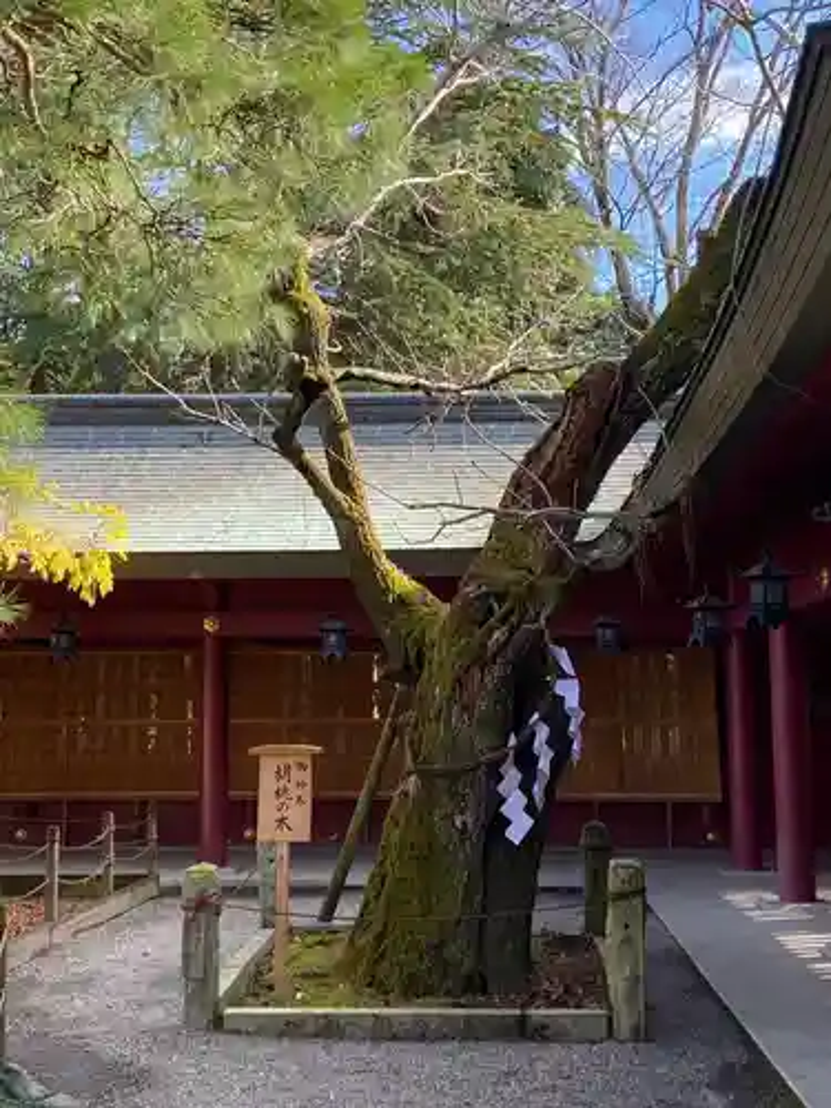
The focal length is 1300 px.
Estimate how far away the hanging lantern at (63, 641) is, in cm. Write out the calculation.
Edges: (63, 622), (63, 661)
Physical size ≈ 34.1 cm
Size in pixels = 661 - 622 = 39 px
Distance = focal length × physical size / size in pixels = 1300 × 34.1 / 39 = 1136.7 cm
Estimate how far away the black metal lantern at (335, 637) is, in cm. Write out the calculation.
Edges: (333, 619), (333, 661)
Physical size ≈ 35.0 cm
Size in pixels = 661 - 619 = 42 px
Distance = focal length × physical size / size in pixels = 1300 × 35.0 / 42 = 1083.3 cm
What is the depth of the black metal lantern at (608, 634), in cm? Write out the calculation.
Edges: (608, 616), (608, 653)
Physical size ≈ 30.0 cm
Size in pixels = 653 - 616 = 37 px
Distance = focal length × physical size / size in pixels = 1300 × 30.0 / 37 = 1054.1 cm
